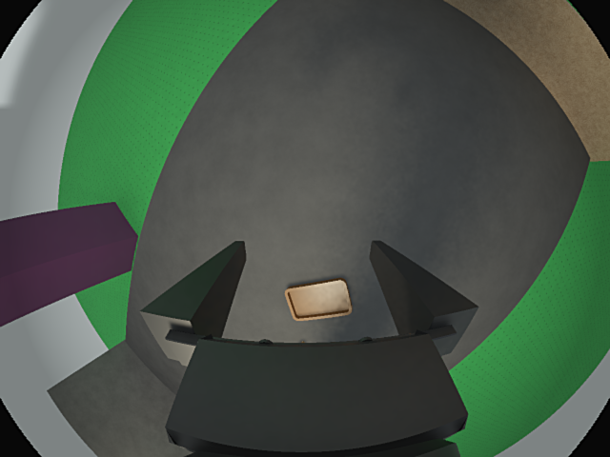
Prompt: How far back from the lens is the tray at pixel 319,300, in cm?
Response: 42.5

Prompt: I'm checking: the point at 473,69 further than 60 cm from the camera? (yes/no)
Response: No.

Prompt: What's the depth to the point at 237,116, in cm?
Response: 40.3

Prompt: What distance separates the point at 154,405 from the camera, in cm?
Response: 60.3

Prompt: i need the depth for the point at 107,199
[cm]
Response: 157.1

